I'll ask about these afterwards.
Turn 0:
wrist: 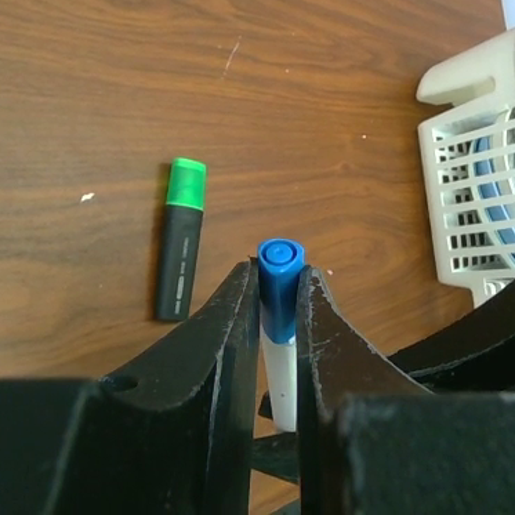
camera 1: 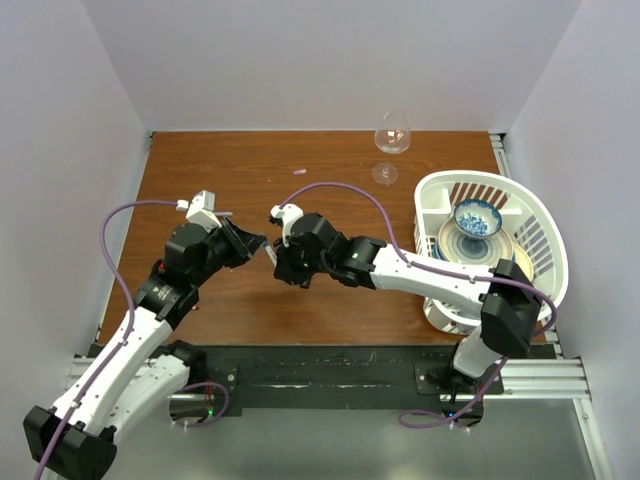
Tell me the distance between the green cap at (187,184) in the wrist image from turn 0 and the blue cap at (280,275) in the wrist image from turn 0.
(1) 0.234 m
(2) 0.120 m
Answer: 1
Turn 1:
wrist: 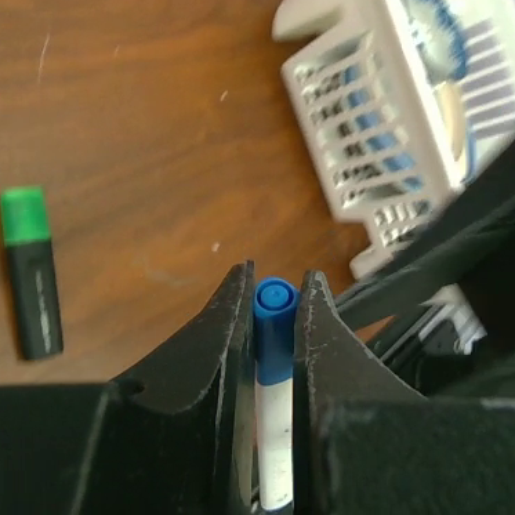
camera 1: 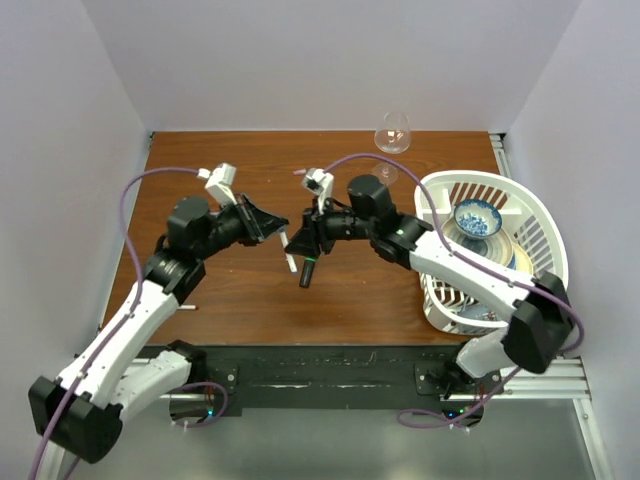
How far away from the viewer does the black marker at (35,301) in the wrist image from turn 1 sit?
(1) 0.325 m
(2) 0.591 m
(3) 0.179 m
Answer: 1
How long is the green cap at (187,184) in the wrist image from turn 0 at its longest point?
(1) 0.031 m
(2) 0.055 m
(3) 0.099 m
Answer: 1
